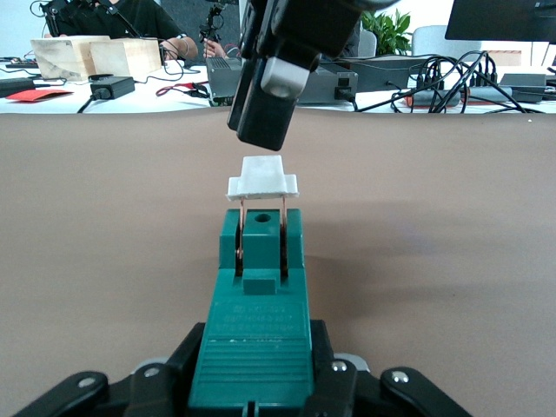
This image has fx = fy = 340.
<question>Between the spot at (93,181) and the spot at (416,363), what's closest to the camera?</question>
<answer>the spot at (416,363)</answer>
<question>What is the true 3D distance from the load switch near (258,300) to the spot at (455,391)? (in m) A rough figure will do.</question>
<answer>approximately 0.09 metres</answer>
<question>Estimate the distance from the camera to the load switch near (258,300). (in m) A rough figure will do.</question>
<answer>approximately 0.15 metres</answer>
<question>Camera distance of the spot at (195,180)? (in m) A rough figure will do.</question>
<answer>approximately 0.33 metres</answer>
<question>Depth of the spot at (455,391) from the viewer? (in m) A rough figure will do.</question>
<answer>approximately 0.14 metres</answer>
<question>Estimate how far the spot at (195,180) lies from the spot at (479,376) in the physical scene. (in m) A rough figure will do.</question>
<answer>approximately 0.27 metres</answer>
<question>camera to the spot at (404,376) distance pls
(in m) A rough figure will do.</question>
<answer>approximately 0.11 metres</answer>
